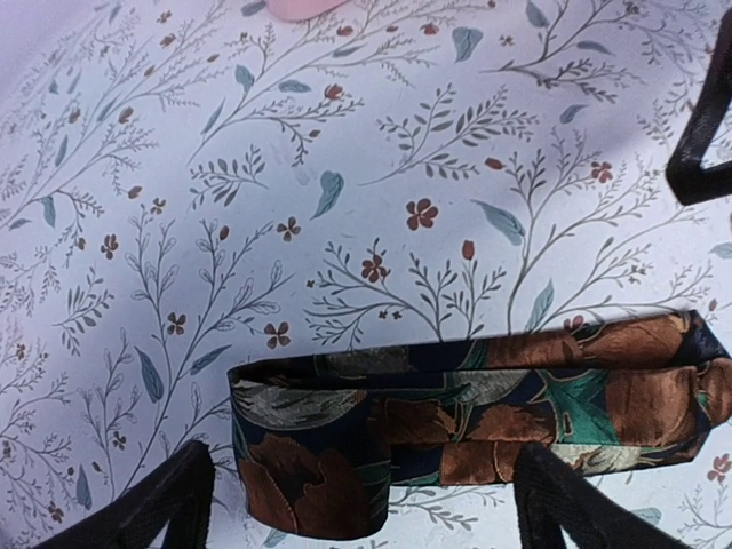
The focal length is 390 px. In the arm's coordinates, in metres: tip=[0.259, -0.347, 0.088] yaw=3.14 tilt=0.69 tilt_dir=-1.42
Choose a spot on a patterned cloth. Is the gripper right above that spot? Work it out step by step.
Patterned cloth: at (626, 395)
Spot straight below the gripper: (376, 441)
Gap right in the image ~ 0.105 m
Gap up in the image ~ 0.007 m
Image right, in the arm's axes = (cos(yaw), sin(yaw)) = (cos(3.14), sin(3.14)) = (-1.000, 0.002)
Image up, in the arm's axes = (-sin(yaw), cos(yaw)) = (-0.002, -1.000)
Move = gap right * image right + gap up * image up = 0.105 * (-1.000, 0.002) + 0.007 * (-0.002, -1.000) = (-0.105, -0.007) m
Goal = tip + move = (0.259, -0.347) + (-0.105, -0.007) = (0.154, -0.354) m
Distance to move = sqrt((-0.105)**2 + (-0.007)**2) = 0.105 m
Lined up (within 0.02 m)? 0.105 >= 0.02, so no
